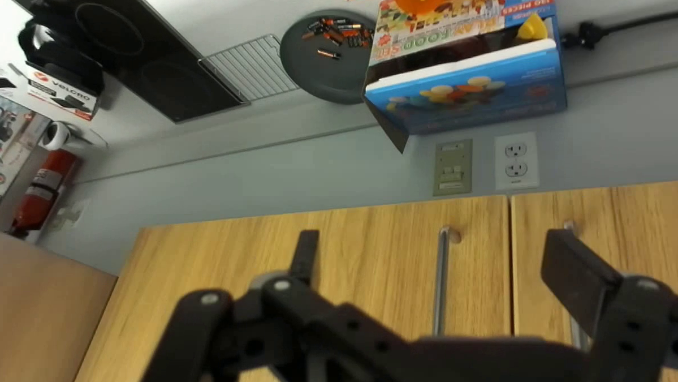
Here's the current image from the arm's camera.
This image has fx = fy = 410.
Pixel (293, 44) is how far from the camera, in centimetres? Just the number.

89.1

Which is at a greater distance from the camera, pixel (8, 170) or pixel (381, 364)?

pixel (8, 170)

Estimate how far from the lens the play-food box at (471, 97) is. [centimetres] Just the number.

65.7

